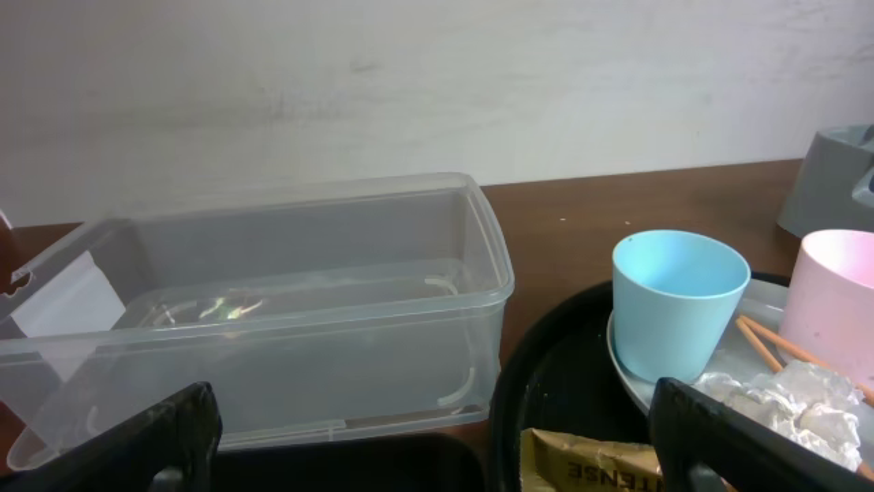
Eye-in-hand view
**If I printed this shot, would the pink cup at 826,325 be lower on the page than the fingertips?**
no

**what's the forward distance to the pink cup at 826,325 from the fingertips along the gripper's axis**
14.4 centimeters

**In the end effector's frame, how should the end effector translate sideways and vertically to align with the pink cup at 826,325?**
right: 23.2 centimeters and down: 8.5 centimeters

